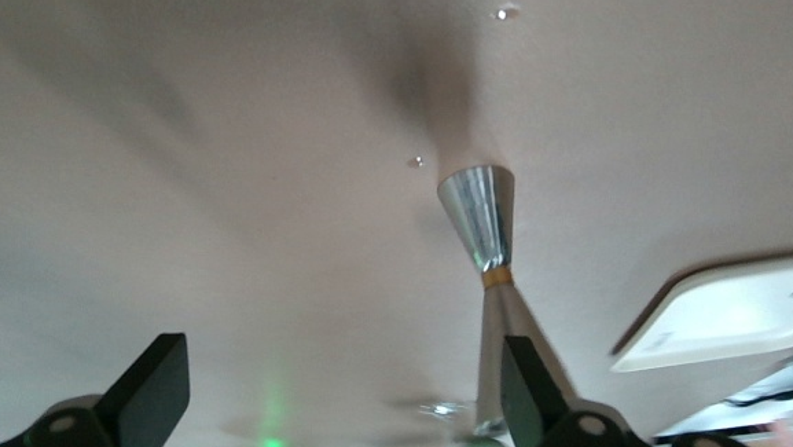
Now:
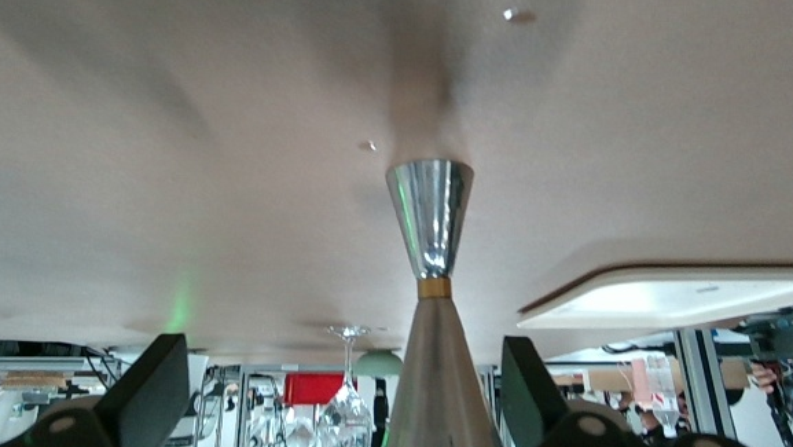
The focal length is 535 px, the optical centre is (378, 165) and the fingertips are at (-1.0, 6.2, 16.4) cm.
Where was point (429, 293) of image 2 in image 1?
[492, 281]
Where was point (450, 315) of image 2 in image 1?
[514, 300]
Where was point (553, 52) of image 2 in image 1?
[548, 42]
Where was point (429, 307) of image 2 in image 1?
[494, 295]
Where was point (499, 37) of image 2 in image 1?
[495, 35]
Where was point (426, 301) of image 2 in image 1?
[491, 290]
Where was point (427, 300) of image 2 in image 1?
[491, 288]
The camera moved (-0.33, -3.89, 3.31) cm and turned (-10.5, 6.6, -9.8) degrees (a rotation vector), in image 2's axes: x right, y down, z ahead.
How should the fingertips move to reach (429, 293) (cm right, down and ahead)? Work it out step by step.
Same point in image 1: (492, 281)
Lens distortion: small
Corrected for the turn = (492, 281) rotated by (10.5, -6.6, 9.8) degrees = (415, 192)
Parallax in y = 192 − 293 = -101 px
Pixels from centre = 192 − 165 = 27 px
Depth = (focal length × move down − pixels from centre × move ahead) ÷ parallax = (535 × (-3.89) − 27 × 3.31) ÷ (-101) = (-2081.15 − 89.37) ÷ (-101) = -2170.52 ÷ (-101) = 21.5 cm
Right of the camera = (x − centre x) × depth ÷ focal length = (429 − 378) × 21.5 ÷ 535 = 2.0 cm
Down from the camera = (y − centre y) × depth ÷ focal length = (293 − 165) × 21.5 ÷ 535 = 5.1 cm
From the fingertips = (right, down, depth) − fingertips = (2.0, 5.1, 21.5) − (-1.0, 6.2, 16.4) = (3.0, -1.1, 5.1) cm
Would closing now pinch that exact spot? no
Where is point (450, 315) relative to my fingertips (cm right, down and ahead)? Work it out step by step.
Same point in image 1: (514, 300)
Lens distortion: small
Corrected for the turn = (514, 300) rotated by (10.5, -6.6, 9.8) degrees = (432, 213)
Parallax in y = 213 − 315 = -102 px
Pixels from centre = 213 − 165 = 48 px
Depth = (focal length × move down − pixels from centre × move ahead) ÷ parallax = (535 × (-3.89) − 48 × 3.31) ÷ (-102) = (-2081.15 − 158.88) ÷ (-102) = -2240.03 ÷ (-102) = 22.0 cm
Right of the camera = (x − centre x) × depth ÷ focal length = (450 − 378) × 22.0 ÷ 535 = 3.0 cm
Down from the camera = (y − centre y) × depth ÷ focal length = (315 − 165) × 22.0 ÷ 535 = 6.2 cm
From the fingertips = (right, down, depth) − fingertips = (3.0, 6.2, 22.0) − (-1.0, 6.2, 16.4) = (4.0, 0.0, 5.6) cm
Would closing now pinch that exact spot? no
